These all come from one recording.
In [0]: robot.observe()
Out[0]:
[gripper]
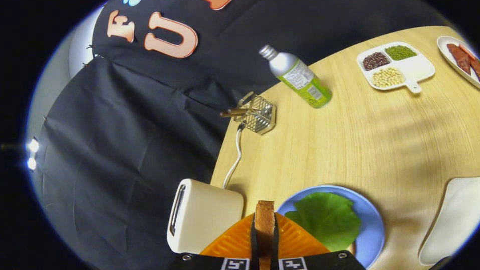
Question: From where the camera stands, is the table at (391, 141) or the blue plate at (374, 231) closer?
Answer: The blue plate.

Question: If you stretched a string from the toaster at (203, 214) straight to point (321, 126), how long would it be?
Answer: 33.7 cm.

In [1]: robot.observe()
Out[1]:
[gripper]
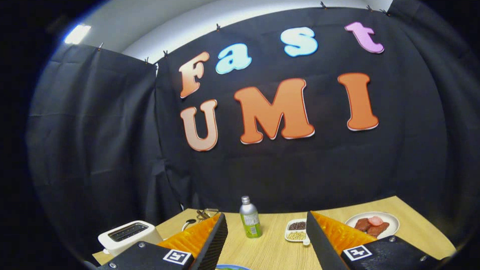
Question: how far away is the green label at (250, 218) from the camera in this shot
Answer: 49.7 cm.

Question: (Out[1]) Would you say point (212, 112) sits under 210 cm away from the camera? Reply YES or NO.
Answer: YES.

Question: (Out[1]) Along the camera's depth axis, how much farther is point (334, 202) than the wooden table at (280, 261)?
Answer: 31.8 cm.

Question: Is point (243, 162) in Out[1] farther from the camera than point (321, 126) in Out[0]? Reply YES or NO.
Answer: YES.

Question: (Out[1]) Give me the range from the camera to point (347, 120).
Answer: 62.3 cm.

